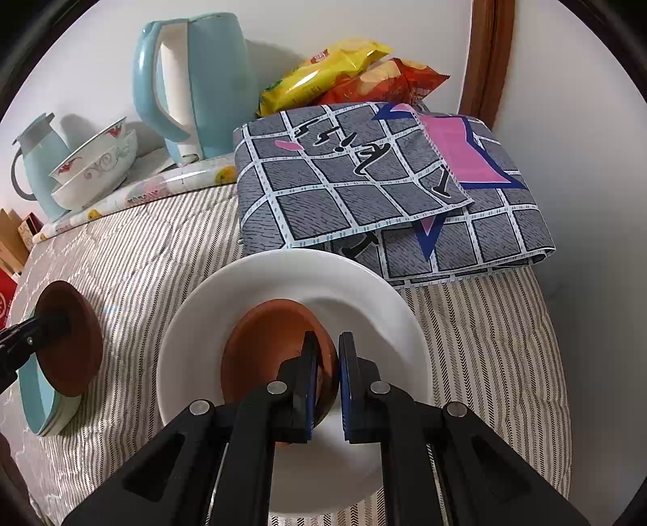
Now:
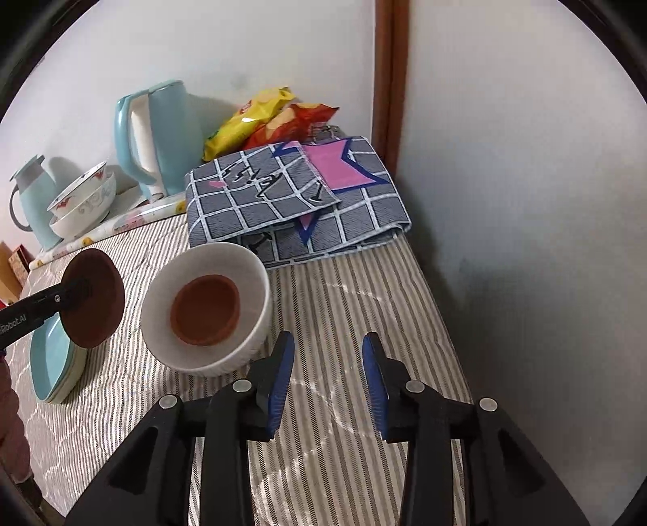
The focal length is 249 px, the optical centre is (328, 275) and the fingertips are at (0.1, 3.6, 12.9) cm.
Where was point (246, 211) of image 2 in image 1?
[347, 195]
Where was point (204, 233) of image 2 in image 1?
[276, 225]
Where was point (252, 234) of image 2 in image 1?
[357, 235]
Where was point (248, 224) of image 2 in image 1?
[358, 219]
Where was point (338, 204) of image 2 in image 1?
[470, 205]
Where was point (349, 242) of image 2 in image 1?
[487, 264]
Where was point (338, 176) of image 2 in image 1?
[465, 165]
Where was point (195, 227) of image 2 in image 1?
[257, 211]
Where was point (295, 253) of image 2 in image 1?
[413, 270]
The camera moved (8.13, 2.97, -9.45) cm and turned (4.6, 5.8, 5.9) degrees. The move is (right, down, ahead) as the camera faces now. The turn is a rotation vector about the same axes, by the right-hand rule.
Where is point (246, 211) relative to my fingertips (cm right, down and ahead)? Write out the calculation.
Same point in image 1: (347, 195)
Lens distortion: too large to triangulate
Depth ≈ 25.3 cm
Right of the camera ≈ -8.9 cm
Down from the camera ≈ -6.9 cm
Offset = (right, down, depth) - fingertips = (-8.9, -6.9, 25.3) - (0.1, 3.6, 12.9) = (-9.0, -10.5, 12.4) cm
Between the fingers? no
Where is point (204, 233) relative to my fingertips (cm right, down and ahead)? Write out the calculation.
Same point in image 1: (276, 225)
Lens distortion: too large to triangulate
Depth ≈ 22.6 cm
Right of the camera ≈ -12.5 cm
Down from the camera ≈ -4.2 cm
Offset = (right, down, depth) - fingertips = (-12.5, -4.2, 22.6) - (0.1, 3.6, 12.9) = (-12.6, -7.8, 9.7) cm
Between the fingers? no
